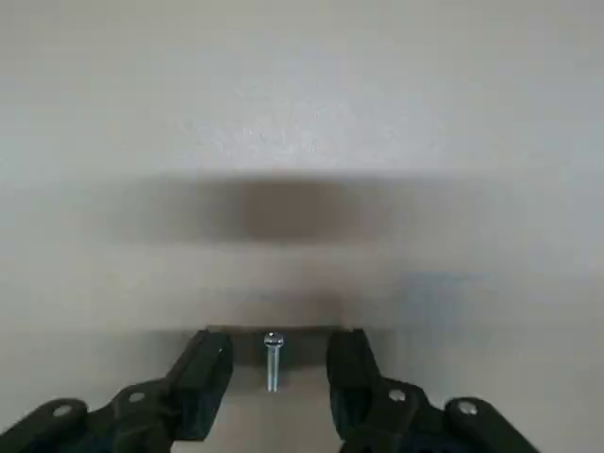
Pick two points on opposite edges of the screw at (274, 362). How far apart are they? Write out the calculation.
Actual size ≈ 2.7 cm
Edge pixels: (274, 332), (274, 392)
Size in the image = 392 - 332 = 60 px
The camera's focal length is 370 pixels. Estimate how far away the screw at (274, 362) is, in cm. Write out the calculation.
Depth = focal length * actual size / size in the image = 370 * 2.7 / 60 = 16.7 cm
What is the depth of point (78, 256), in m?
0.162
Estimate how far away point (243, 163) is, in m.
0.155
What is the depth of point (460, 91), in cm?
15.2
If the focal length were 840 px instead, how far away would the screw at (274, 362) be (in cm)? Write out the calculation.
Depth = focal length * actual size / size in the image = 840 * 2.7 / 60 = 37.8 cm
